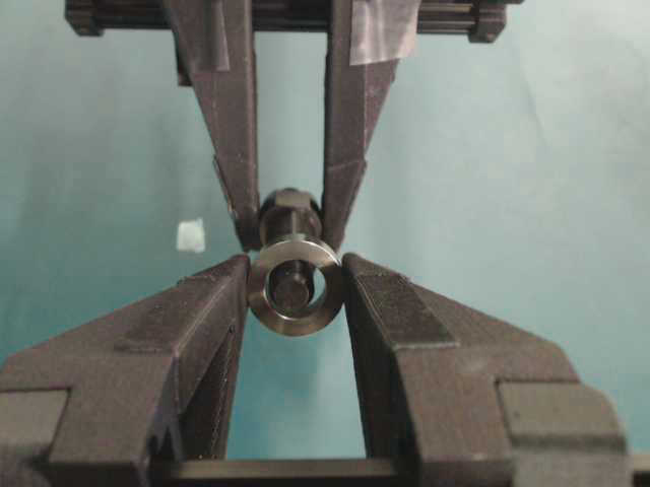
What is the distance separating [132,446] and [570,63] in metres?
0.383

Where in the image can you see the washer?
[296, 285]

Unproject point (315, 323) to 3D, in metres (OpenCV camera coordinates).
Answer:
(0.001, 0.021, 0.161)

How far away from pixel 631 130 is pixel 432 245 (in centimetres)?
15.3

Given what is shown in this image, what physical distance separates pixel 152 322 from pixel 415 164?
0.786 ft

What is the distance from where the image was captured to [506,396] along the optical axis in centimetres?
7.4

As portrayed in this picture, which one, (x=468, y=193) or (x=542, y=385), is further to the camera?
(x=468, y=193)

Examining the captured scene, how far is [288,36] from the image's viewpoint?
0.356 metres

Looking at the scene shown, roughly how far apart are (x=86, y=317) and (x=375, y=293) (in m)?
0.167

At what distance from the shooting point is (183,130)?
308mm

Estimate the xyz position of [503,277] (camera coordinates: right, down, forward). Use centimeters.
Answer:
(8.6, 1.7, 29.2)

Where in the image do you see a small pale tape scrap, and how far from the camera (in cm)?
[190, 236], 27.7 cm

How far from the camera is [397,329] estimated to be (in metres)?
0.094

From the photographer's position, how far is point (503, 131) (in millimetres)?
342

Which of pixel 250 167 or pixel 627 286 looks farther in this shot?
pixel 627 286

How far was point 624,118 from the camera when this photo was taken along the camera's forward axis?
1.197 feet

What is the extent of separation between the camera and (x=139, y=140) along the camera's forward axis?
0.987 feet

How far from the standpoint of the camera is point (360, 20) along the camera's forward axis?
14.0cm

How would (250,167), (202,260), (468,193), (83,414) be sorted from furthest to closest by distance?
(468,193)
(202,260)
(250,167)
(83,414)
